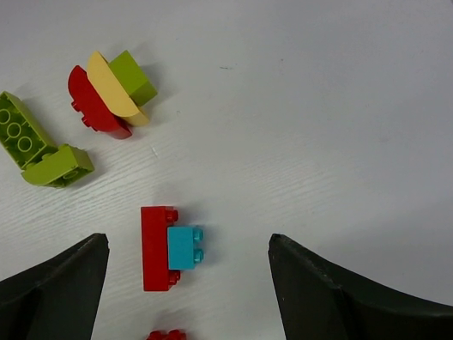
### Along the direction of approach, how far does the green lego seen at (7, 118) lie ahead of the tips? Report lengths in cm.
Approx. 16.1 centimetres.

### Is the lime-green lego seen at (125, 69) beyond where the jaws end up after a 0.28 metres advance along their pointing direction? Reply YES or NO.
NO.

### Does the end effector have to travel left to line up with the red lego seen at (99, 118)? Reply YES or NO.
YES.

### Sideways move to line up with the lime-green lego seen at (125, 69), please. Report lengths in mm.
48 millimetres to the left.

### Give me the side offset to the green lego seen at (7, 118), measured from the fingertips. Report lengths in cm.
15.9 centimetres to the left.

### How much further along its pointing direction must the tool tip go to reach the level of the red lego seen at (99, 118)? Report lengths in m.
Approx. 0.133 metres.

